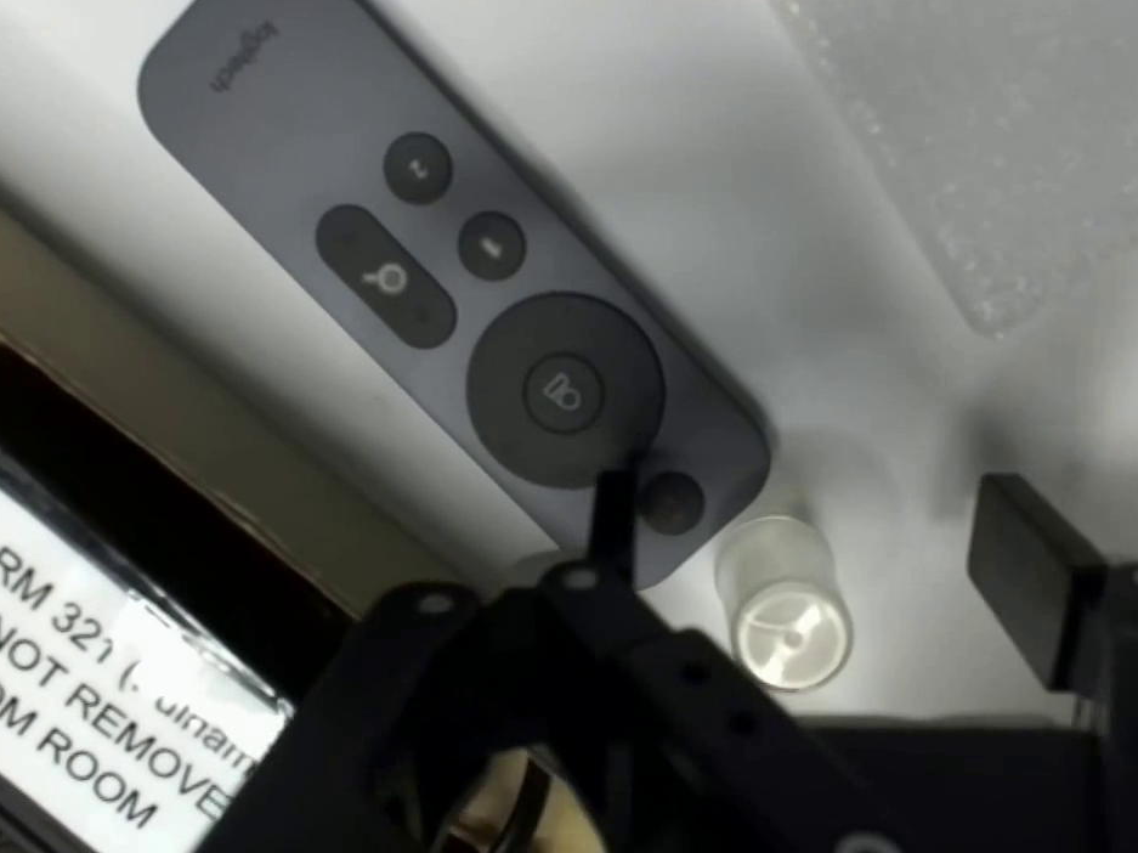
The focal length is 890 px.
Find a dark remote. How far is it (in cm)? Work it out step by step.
Location: (403, 222)
Edges: (368, 353), (534, 189)
Apparent size = sqrt((534 - 368)^2 + (353 - 189)^2) = 233 px
True size ≈ 4.5 cm
Depth = focal length * true size / apparent size = 890 * 4.5 / 233 = 17.2 cm
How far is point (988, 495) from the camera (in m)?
0.157
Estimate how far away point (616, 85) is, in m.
0.167
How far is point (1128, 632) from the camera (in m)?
0.103
